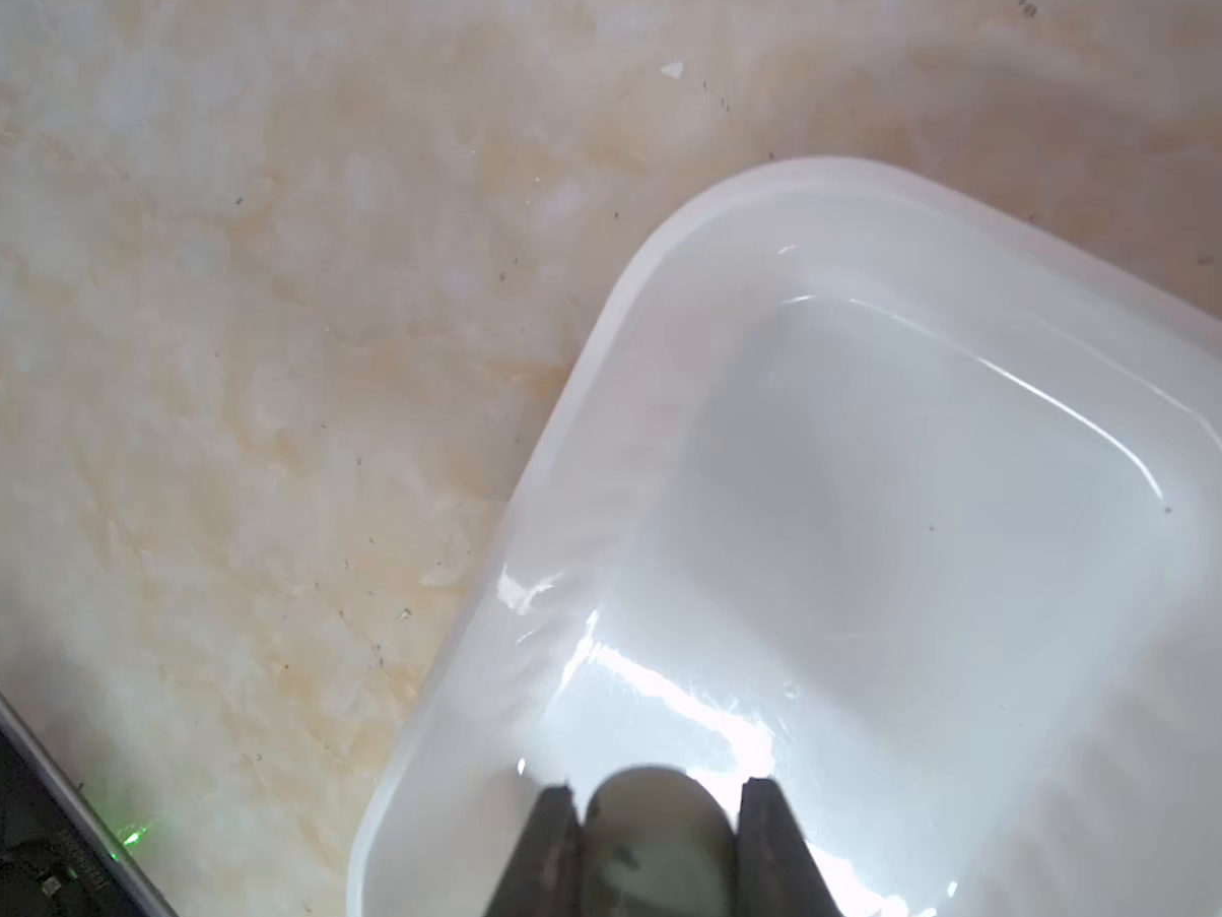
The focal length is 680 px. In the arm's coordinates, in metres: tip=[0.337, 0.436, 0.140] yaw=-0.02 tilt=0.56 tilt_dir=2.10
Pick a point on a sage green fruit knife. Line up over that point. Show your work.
Sage green fruit knife: pixel (658, 869)
Where the gripper would land: (651, 842)
Gap right in the picture ~ 0.005 m
Gap up in the picture ~ 0.003 m
Picture right, in the arm's axes = (cos(yaw), sin(yaw)) = (cos(-0.02), sin(-0.02)) = (1.000, -0.020)
Picture up, in the arm's axes = (-sin(yaw), cos(yaw)) = (0.020, 1.000)
Move = gap right * picture right + gap up * picture up = 0.005 * (1.000, -0.020) + 0.003 * (0.020, 1.000) = (0.005, 0.003) m
New position = tip + move = (0.337, 0.436) + (0.005, 0.003) = (0.342, 0.439) m
Length of the move = sqrt(0.005**2 + 0.003**2) = 0.006 m
Already lined up (within 0.02 m)? 0.006 < 0.02, so yes
